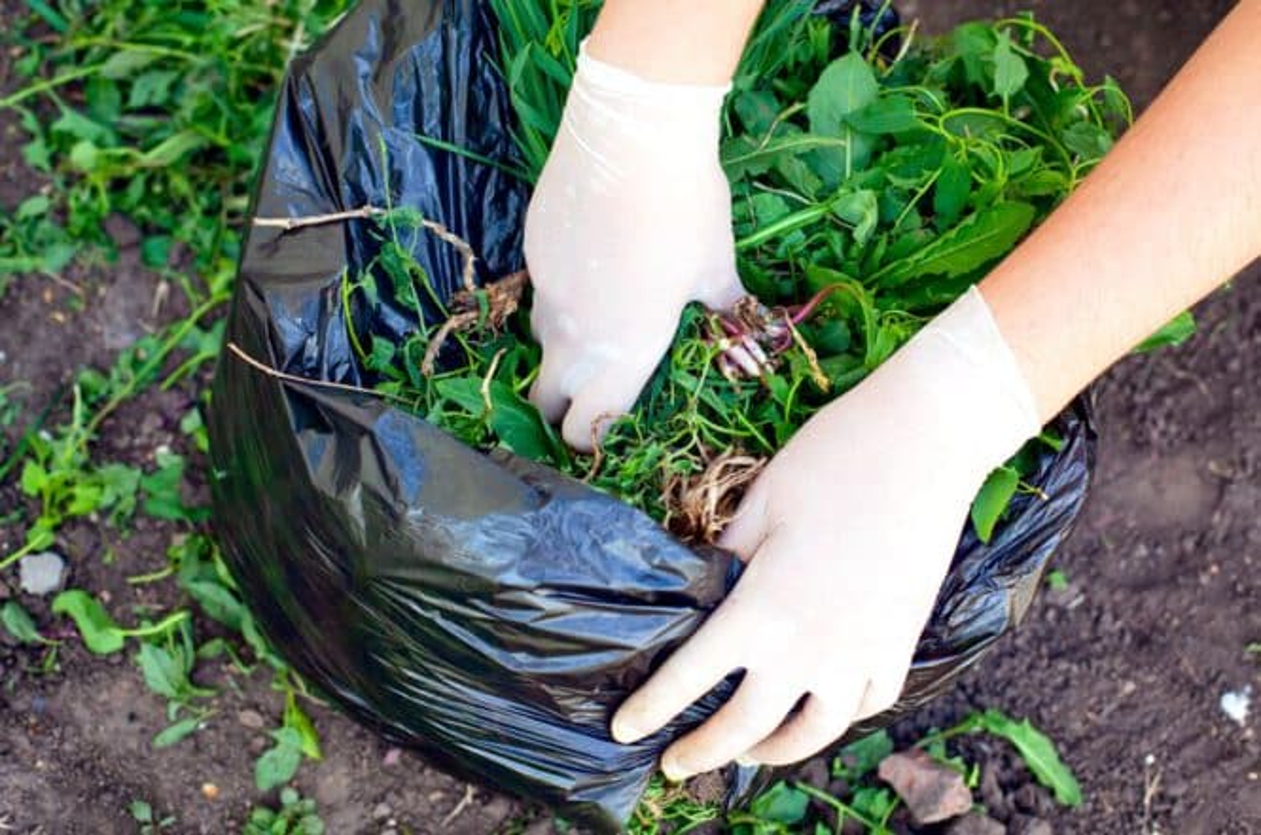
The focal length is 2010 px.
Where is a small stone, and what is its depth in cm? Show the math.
Position in the image: (926, 786)
Edges: (885, 760), (966, 811)
Span in the image = sqrt((966 - 885)^2 + (811 - 760)^2) = 96 px
Actual span: about 4.8 cm
Depth = focal length * actual span / span in the image = 2010 * 4.8 / 96 = 100.5 cm
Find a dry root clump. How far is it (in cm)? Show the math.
Position in the image: (474, 313)
Edges: (421, 362), (527, 273)
Span in the image = sqrt((527 - 421)^2 + (362 - 273)^2) = 138 px
Actual span: about 6.2 cm
Depth = focal length * actual span / span in the image = 2010 * 6.2 / 138 = 90.3 cm
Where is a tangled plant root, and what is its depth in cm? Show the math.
Position in the image: (709, 497)
Edges: (671, 531), (750, 455)
Span in the image = sqrt((750 - 671)^2 + (531 - 455)^2) = 110 px
Actual span: about 4.7 cm
Depth = focal length * actual span / span in the image = 2010 * 4.7 / 110 = 85.9 cm
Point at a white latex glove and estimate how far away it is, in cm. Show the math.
Position in the image: (845, 551)
Edges: (686, 775), (996, 328)
Span in the image = sqrt((996 - 686)^2 + (775 - 328)^2) = 544 px
Actual span: about 22.6 cm
Depth = focal length * actual span / span in the image = 2010 * 22.6 / 544 = 83.5 cm
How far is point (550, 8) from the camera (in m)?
0.929
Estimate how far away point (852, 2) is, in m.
0.956
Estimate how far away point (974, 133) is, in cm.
93.5
